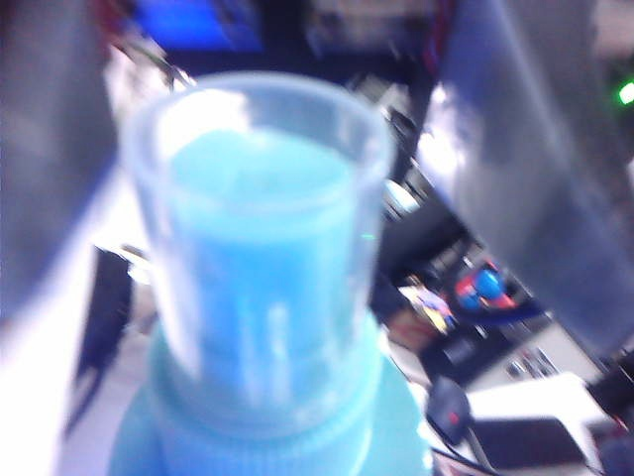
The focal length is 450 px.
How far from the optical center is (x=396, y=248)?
0.364 metres

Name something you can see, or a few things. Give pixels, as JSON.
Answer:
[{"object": "clear lid", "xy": [263, 178]}]

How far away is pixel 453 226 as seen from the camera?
35.9cm

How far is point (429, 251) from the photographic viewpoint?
36.2 cm
